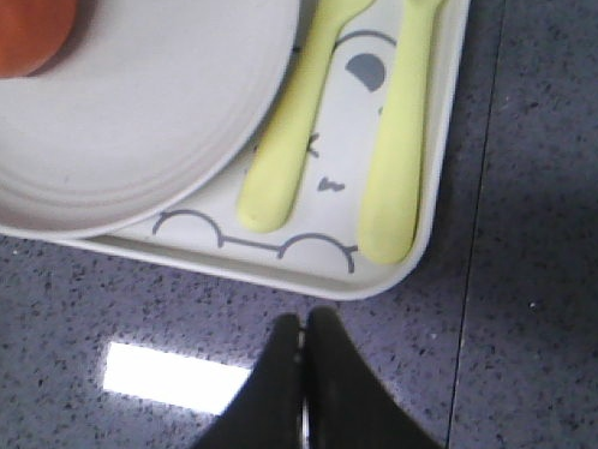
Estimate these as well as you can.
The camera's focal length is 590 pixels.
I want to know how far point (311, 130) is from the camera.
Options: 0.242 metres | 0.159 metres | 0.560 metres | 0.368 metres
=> 0.242 metres
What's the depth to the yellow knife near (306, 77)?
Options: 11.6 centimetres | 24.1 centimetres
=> 24.1 centimetres
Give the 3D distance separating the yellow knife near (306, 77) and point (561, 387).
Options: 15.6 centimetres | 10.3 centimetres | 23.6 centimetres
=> 15.6 centimetres
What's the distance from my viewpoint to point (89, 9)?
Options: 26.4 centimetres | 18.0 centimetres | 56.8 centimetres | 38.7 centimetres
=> 26.4 centimetres
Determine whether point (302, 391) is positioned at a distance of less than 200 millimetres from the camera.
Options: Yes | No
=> Yes
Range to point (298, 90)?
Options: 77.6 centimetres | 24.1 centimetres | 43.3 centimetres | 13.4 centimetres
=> 24.1 centimetres
